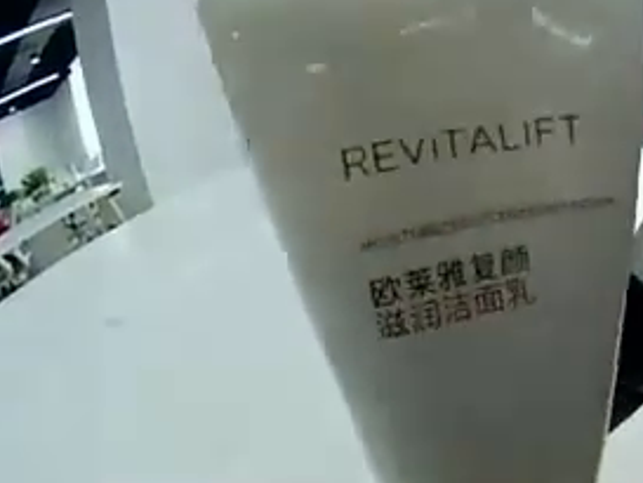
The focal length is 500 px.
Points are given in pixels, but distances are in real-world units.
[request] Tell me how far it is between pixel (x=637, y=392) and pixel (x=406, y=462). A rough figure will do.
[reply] Pixel (x=637, y=392) and pixel (x=406, y=462) sit about 0.07 m from each other.
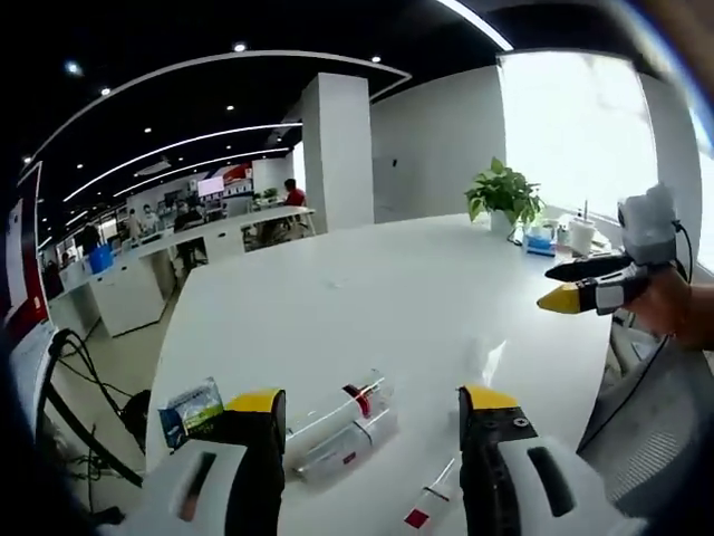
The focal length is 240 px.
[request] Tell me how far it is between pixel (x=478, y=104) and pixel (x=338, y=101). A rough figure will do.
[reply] Pixel (x=478, y=104) and pixel (x=338, y=101) sit about 1.62 m from each other.
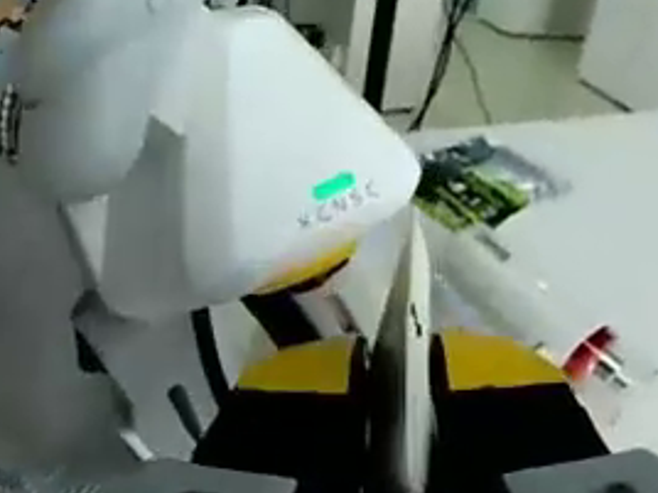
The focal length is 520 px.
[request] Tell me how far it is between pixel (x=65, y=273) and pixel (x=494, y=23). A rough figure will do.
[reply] Pixel (x=65, y=273) and pixel (x=494, y=23) sit about 3.77 m from each other.
